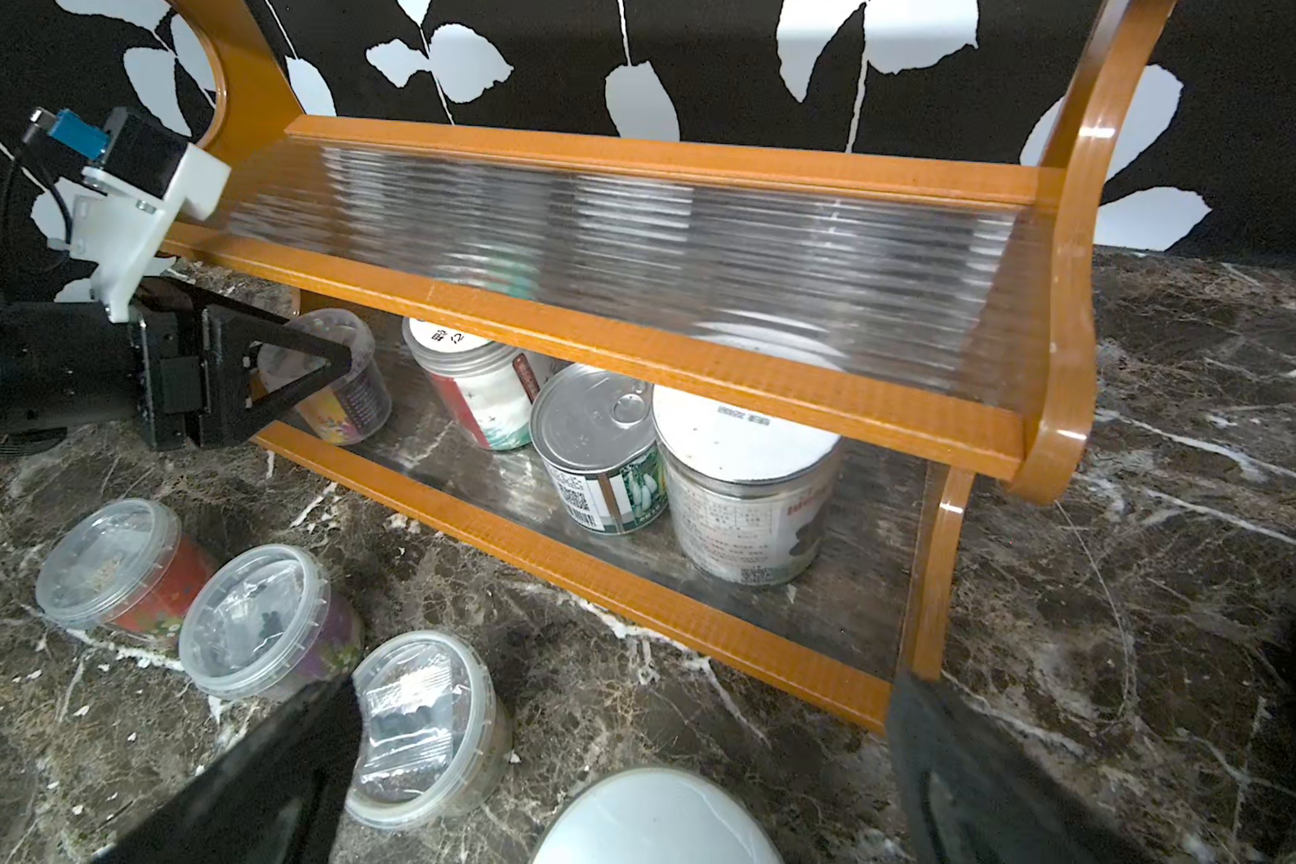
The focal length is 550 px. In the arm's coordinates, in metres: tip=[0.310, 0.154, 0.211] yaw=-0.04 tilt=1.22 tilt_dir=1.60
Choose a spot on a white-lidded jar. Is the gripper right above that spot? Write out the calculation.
White-lidded jar: at (439, 729)
Where the gripper would land: (674, 805)
Error right in the image ≈ -0.100 m
Error up in the image ≈ 0.031 m
Image right, in the arm's axes = (cos(yaw), sin(yaw)) = (cos(-0.04), sin(-0.04)) = (0.999, -0.040)
Image up, in the arm's axes = (-sin(yaw), cos(yaw)) = (0.040, 0.999)
Move = error right * image right + error up * image up = -0.100 * (0.999, -0.040) + 0.031 * (0.040, 0.999) = (-0.099, 0.035) m
Target = tip + move = (0.310, 0.154) + (-0.099, 0.035) = (0.211, 0.189) m
Distance to move = sqrt((-0.099)^2 + 0.035^2) = 0.105 m
Lined up (within 0.02 m)? 0.105 >= 0.02, so no
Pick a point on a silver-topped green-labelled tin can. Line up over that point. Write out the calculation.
Silver-topped green-labelled tin can: at (592, 426)
Where the gripper would land: (674, 805)
Error right in the image ≈ -0.035 m
Error up in the image ≈ 0.159 m
Image right, in the arm's axes = (cos(yaw), sin(yaw)) = (cos(-0.04), sin(-0.04)) = (0.999, -0.040)
Image up, in the arm's axes = (-sin(yaw), cos(yaw)) = (0.040, 0.999)
Move = error right * image right + error up * image up = -0.035 * (0.999, -0.040) + 0.159 * (0.040, 0.999) = (-0.029, 0.160) m
Target = tip + move = (0.310, 0.154) + (-0.029, 0.160) = (0.281, 0.314) m
Distance to move = sqrt((-0.029)^2 + 0.160^2) = 0.163 m
Lined up before the move (within 0.02 m)? 0.163 >= 0.02, so no
